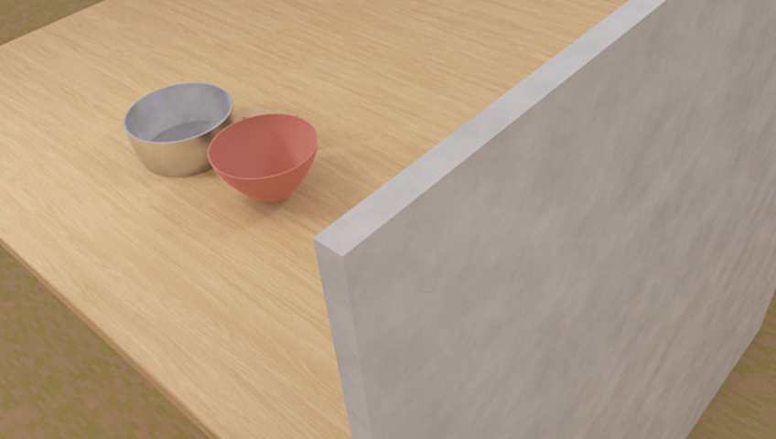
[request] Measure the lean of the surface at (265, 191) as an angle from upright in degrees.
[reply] 28°.
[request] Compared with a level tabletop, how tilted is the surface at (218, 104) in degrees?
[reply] 84°.
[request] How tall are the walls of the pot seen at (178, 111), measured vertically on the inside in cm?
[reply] 7 cm.
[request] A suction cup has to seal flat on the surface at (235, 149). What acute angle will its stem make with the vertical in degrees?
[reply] 62°.
